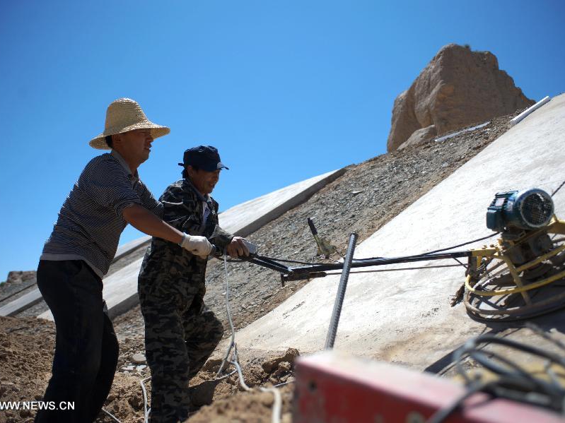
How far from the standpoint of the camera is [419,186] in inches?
288

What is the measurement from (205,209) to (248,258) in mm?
483

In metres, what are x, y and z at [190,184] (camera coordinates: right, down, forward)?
(-0.67, -0.19, 3.70)

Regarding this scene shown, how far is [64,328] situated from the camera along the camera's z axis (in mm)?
2981

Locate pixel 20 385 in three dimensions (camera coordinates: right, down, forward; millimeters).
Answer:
(-2244, 1492, 4386)

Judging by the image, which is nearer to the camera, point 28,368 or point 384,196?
point 28,368

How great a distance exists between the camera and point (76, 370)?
2957mm

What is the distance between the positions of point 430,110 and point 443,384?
16.5 meters

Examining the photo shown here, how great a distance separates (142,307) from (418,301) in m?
2.08

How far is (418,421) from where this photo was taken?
4.17ft

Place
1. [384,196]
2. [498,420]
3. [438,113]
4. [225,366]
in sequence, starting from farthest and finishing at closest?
[438,113] > [384,196] > [225,366] > [498,420]

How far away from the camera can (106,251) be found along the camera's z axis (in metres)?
3.33

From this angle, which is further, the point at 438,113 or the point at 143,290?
the point at 438,113

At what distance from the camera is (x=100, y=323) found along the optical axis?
3152 mm

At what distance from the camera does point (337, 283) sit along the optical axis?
533 cm

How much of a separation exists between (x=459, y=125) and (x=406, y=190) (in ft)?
30.8

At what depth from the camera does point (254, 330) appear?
17.9 feet

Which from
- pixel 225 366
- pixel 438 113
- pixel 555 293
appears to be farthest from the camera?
pixel 438 113

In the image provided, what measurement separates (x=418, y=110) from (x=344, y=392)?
1737 cm

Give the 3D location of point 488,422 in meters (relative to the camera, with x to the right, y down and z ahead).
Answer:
(0.48, 0.49, 1.18)

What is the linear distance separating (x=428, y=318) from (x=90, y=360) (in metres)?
2.28

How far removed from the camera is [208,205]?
12.7 ft

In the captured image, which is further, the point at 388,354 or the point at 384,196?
the point at 384,196
